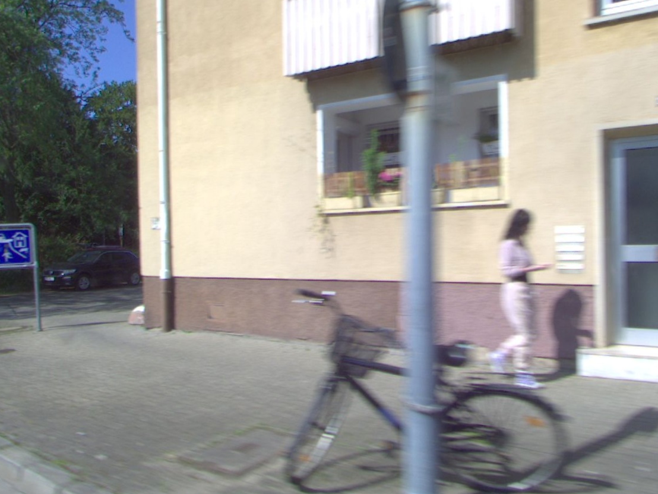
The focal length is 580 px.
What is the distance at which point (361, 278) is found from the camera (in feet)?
24.7

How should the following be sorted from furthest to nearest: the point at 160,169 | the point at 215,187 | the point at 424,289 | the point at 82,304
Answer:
1. the point at 82,304
2. the point at 160,169
3. the point at 215,187
4. the point at 424,289

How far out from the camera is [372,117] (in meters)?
8.81

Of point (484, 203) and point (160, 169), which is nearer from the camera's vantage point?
point (484, 203)

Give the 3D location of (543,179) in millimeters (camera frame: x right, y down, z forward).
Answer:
(2309, -695, 6177)

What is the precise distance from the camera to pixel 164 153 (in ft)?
31.2

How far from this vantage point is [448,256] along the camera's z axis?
6821 millimetres

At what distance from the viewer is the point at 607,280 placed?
5946 millimetres

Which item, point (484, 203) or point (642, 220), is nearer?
point (642, 220)

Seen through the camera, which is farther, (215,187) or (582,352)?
(215,187)

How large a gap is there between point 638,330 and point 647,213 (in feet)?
4.52

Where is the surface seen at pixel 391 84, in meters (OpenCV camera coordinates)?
(0.32, -0.78, 2.90)

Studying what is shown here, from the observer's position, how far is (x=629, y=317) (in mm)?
6061

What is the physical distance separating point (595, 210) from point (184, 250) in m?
6.17

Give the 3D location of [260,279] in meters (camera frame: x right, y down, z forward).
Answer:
(-0.99, 0.45, 8.52)

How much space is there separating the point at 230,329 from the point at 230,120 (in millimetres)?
2980

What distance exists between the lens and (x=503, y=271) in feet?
18.0

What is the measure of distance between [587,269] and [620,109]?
5.22ft

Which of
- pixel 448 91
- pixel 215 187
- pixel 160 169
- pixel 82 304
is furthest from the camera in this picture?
pixel 82 304

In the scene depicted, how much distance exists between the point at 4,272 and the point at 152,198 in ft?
52.2

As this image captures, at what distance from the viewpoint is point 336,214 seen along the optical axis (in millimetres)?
7708

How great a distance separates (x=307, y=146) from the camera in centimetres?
799

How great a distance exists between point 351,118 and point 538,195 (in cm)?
366
